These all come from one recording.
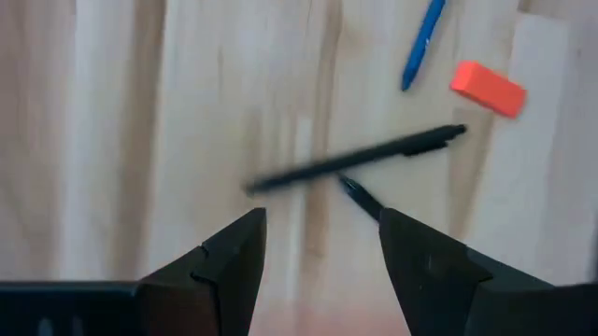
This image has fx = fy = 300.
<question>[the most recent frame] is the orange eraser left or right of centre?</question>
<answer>Right</answer>
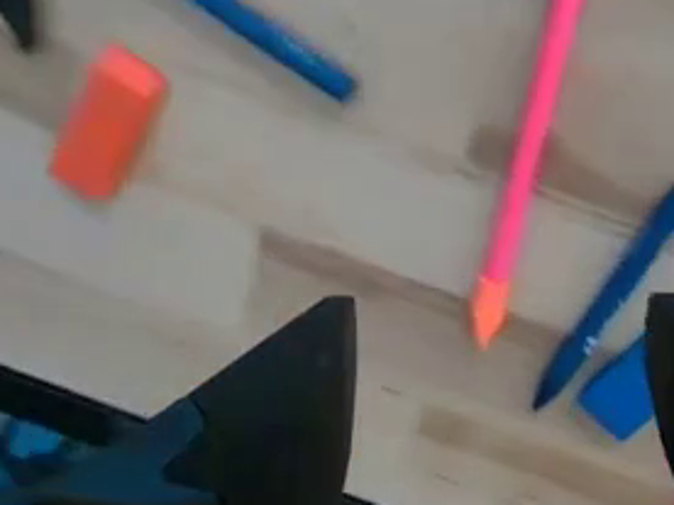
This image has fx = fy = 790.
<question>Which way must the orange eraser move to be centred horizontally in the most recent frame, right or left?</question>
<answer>Right</answer>
